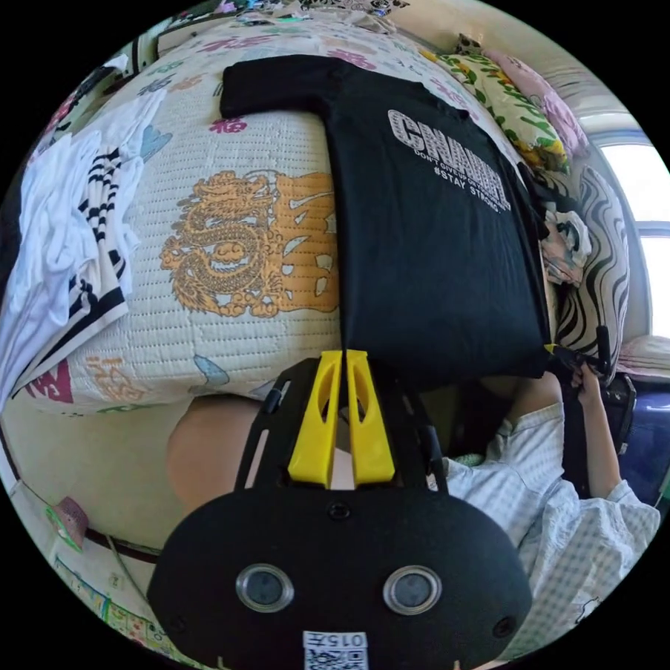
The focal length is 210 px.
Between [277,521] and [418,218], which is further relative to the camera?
[418,218]

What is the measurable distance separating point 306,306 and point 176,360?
0.489ft

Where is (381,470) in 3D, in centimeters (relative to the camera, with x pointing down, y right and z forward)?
(4.4, 1.5, 5.8)

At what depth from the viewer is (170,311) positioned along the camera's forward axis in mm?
174

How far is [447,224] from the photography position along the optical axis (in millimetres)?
290

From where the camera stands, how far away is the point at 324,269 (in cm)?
23.0

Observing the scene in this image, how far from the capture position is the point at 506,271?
1.156 ft

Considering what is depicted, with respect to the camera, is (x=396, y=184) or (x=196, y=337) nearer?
(x=196, y=337)

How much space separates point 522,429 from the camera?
33.4 cm

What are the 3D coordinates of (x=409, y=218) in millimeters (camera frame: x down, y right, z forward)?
(-169, 105, 263)

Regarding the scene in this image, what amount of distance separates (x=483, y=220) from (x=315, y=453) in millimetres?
498

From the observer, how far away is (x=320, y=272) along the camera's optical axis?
0.23m

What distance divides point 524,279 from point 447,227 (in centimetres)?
32.3

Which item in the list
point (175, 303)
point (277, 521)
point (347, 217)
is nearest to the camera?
point (277, 521)

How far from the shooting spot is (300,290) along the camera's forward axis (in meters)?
0.22

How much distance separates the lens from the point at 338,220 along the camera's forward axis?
22.9cm

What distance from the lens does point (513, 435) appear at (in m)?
0.34

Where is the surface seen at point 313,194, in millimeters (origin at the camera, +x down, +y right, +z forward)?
(-174, -28, 226)

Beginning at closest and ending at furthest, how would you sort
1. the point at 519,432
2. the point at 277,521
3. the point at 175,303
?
the point at 277,521
the point at 175,303
the point at 519,432

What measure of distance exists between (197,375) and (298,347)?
111 millimetres

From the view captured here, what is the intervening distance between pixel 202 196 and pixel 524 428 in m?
0.73

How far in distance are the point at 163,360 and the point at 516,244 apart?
722 mm
